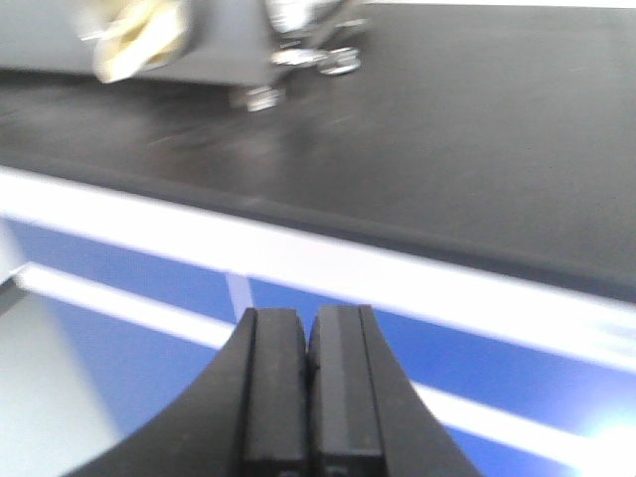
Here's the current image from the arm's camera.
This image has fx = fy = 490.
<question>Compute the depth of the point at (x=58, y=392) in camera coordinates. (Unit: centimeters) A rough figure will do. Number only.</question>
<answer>126</answer>
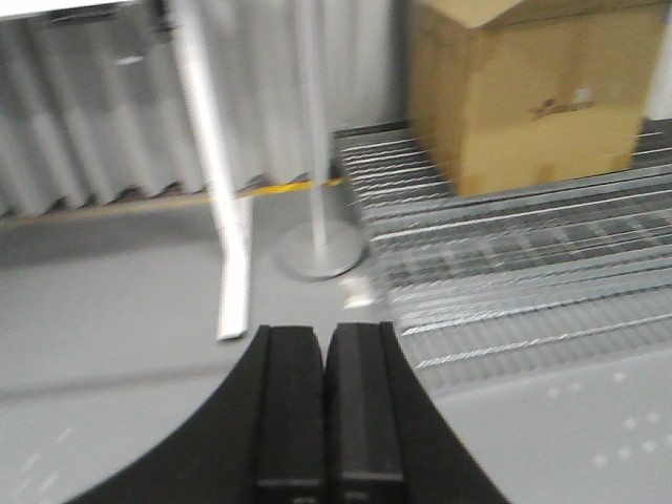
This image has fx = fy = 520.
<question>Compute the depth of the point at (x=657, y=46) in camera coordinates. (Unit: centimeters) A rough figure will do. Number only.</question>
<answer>123</answer>
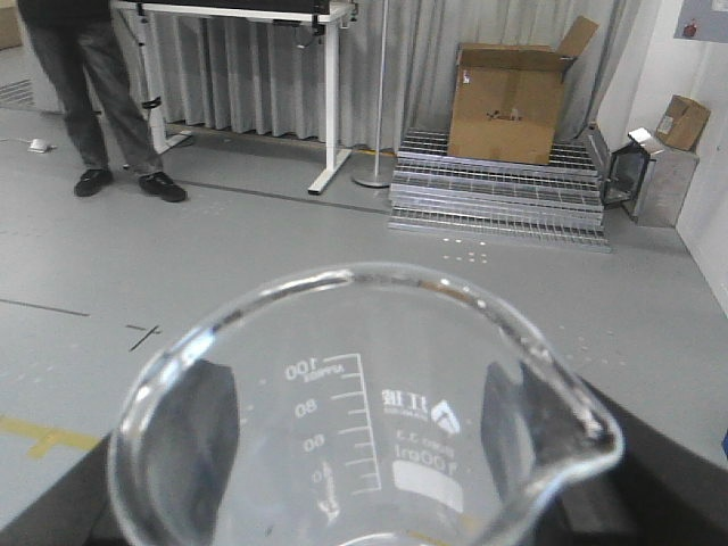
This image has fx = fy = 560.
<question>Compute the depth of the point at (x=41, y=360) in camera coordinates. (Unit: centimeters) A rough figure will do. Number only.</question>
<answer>171</answer>
